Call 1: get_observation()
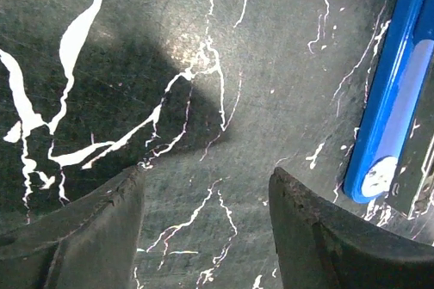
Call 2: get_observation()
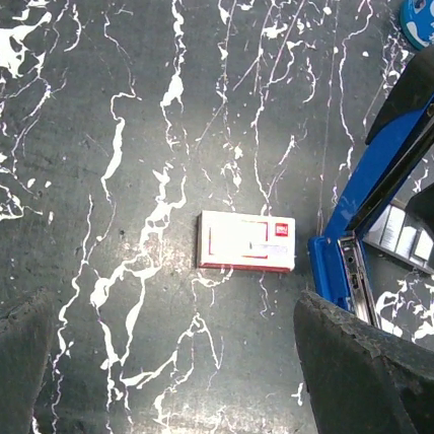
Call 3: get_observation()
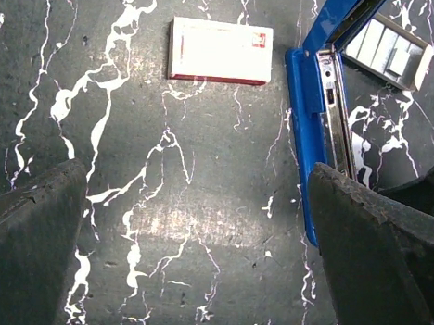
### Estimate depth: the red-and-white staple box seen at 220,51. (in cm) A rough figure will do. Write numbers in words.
Twenty-six centimetres.

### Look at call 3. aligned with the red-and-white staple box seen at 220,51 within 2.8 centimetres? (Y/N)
N.

